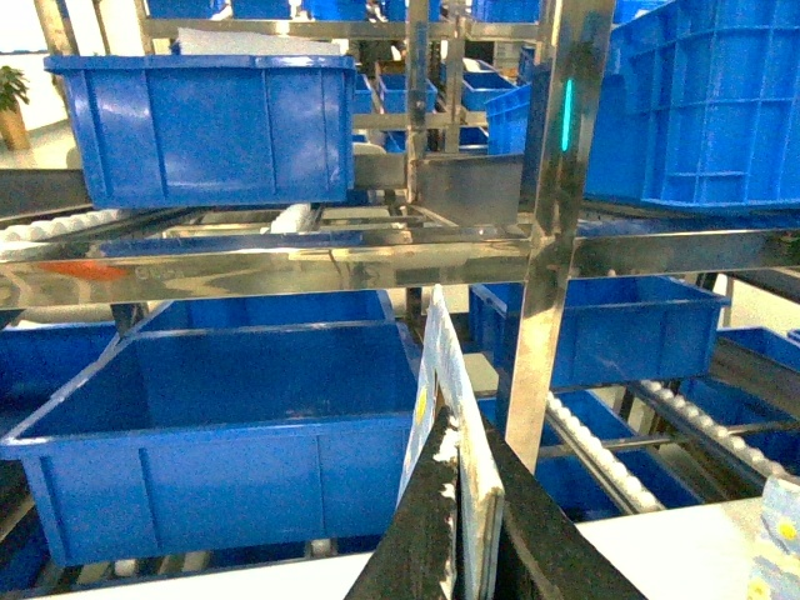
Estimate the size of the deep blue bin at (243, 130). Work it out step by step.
Actual size ≈ 33.7 cm
Edge pixels: (75, 132), (351, 129)
Size in pixels = √((351 - 75)² + (132 - 129)²) = 276 px
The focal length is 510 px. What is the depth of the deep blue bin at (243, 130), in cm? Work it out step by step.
Distance from the camera = focal length · actual size / size in pixels = 510 · 33.7 / 276 = 62.3 cm
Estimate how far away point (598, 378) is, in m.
1.110
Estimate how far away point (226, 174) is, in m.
0.653
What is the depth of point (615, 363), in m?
1.107
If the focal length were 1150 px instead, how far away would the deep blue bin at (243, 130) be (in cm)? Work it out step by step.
Distance from the camera = focal length · actual size / size in pixels = 1150 · 33.7 / 276 = 140.4 cm
